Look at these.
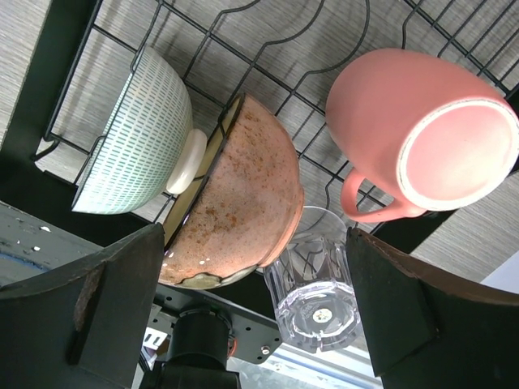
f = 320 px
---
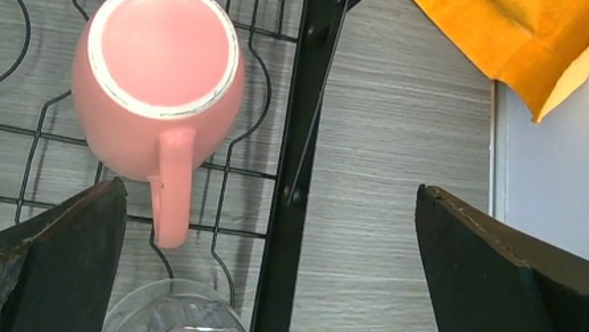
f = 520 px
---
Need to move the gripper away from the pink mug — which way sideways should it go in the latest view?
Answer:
Right
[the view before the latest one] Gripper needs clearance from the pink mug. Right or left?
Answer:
Left
